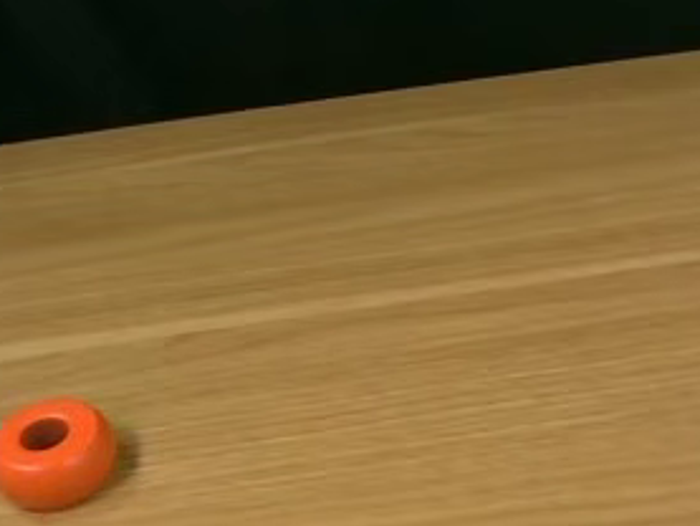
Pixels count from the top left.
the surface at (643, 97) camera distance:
57 cm
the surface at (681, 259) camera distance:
42 cm
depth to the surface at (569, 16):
71 cm
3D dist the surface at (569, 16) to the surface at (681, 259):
33 cm
